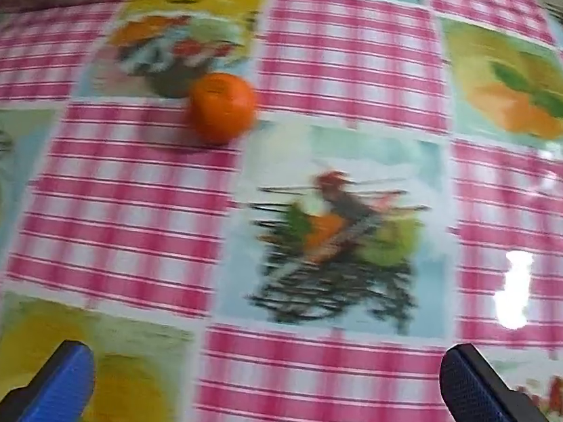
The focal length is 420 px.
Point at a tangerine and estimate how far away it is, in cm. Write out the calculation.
Position in the image: (221, 97)
Edge pixels: (222, 72), (222, 143)
Span in pixels = 143 - 72 = 71 px
Real span ≈ 3.8 cm
Depth = focal length × real span / span in pixels = 420 × 3.8 / 71 = 22.5 cm
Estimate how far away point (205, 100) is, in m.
0.21
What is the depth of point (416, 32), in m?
0.27
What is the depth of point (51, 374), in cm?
8.6
